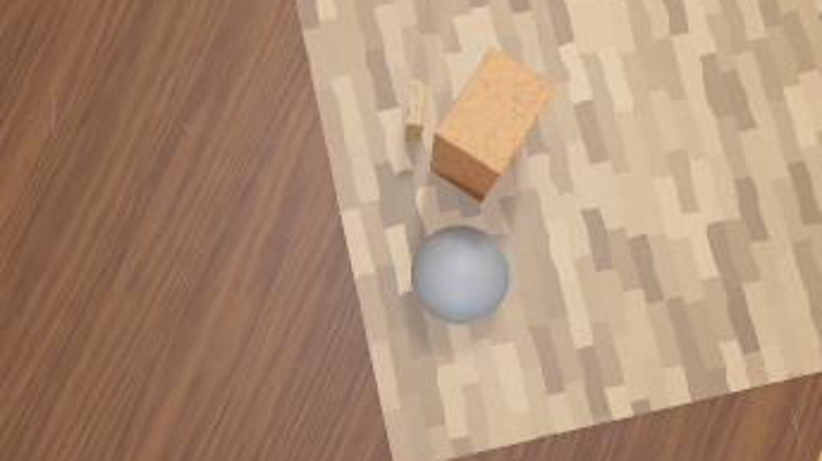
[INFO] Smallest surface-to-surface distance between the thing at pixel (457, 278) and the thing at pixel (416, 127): 2 in
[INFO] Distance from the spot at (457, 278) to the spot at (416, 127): 4 in
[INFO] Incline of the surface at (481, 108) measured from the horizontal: 0°
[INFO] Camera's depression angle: 85°
